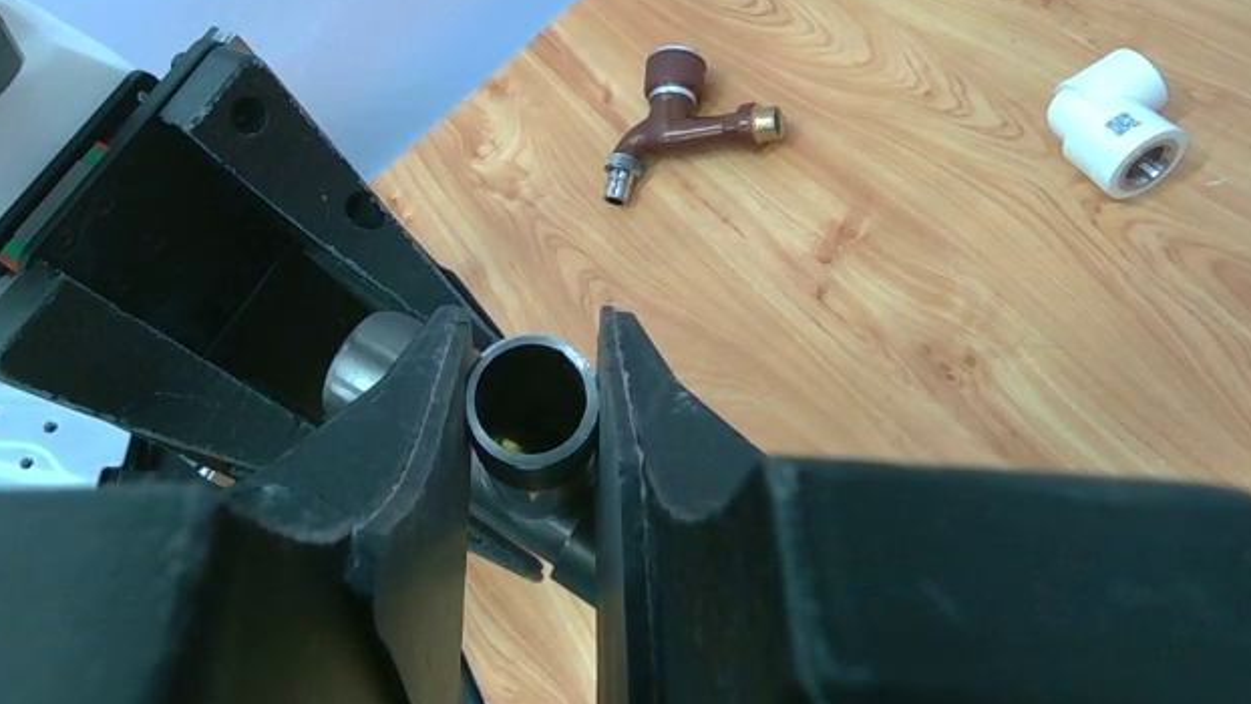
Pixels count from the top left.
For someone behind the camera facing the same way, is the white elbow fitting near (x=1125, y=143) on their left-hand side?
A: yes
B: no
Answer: B
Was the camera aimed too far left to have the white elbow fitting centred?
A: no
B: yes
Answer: B
